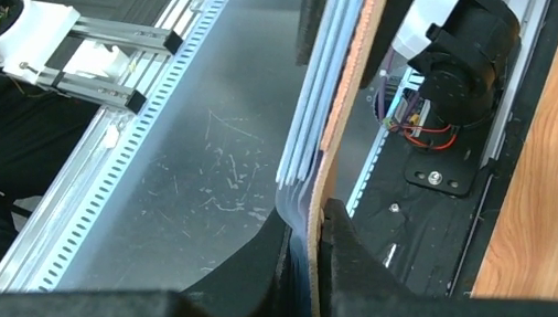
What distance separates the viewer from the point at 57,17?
873 mm

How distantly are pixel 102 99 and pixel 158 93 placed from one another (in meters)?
0.09

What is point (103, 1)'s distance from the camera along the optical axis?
2.61m

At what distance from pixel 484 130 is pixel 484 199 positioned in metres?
0.07

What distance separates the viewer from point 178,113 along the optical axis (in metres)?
0.69

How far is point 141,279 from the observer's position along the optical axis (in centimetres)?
58.3

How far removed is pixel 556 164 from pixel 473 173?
7.7 centimetres

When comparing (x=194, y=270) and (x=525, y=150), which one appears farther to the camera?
(x=194, y=270)

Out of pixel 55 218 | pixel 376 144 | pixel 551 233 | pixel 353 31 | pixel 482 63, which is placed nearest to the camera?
pixel 353 31

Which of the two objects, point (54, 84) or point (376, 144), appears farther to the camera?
point (54, 84)

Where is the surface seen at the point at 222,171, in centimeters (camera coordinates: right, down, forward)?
(-6.8, 1.6, 60.2)

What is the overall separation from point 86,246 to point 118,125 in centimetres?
18.4

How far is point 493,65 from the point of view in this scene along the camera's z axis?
1.218ft

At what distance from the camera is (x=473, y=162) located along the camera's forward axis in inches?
17.88

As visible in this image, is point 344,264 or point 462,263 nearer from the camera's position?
point 344,264

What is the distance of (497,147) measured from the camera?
45.9cm

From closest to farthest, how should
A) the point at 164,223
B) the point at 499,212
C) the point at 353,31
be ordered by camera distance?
the point at 353,31, the point at 499,212, the point at 164,223

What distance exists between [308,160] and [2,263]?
0.73 m

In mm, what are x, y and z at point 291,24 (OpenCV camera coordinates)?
(19, -189, 669)

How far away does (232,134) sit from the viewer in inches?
24.55

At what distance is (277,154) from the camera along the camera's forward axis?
57.7 centimetres

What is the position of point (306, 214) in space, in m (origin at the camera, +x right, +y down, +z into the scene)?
(0.006, 0.012, 0.106)

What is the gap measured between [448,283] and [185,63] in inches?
19.63
